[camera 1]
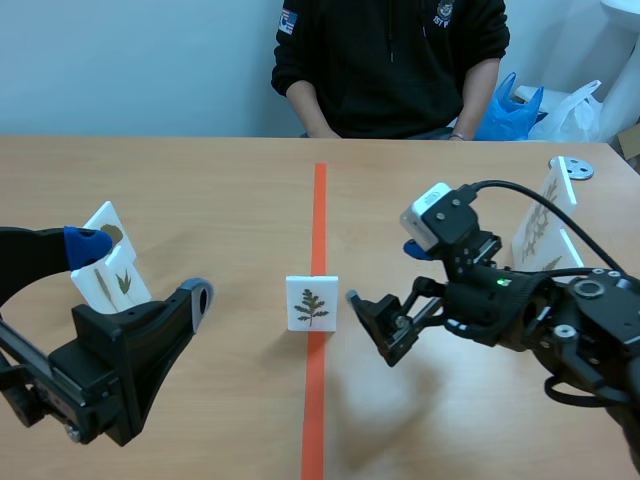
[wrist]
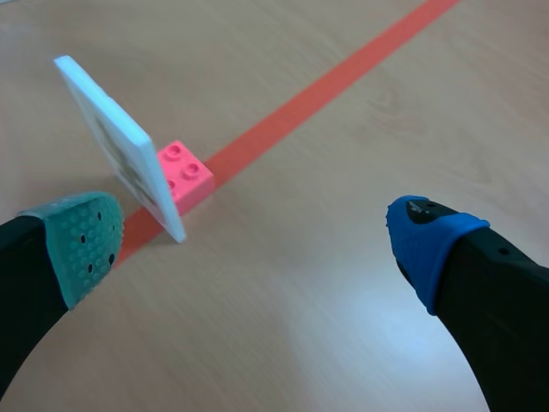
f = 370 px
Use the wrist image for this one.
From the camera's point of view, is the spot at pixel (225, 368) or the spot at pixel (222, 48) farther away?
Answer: I think the spot at pixel (222, 48).
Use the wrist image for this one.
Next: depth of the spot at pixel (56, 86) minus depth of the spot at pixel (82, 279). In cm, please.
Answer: 15.0 centimeters, approximately.
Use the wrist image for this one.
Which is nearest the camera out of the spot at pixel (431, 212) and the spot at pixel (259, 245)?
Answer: The spot at pixel (431, 212), I think.
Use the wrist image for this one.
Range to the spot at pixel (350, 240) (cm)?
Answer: Close to 22.3 centimeters.
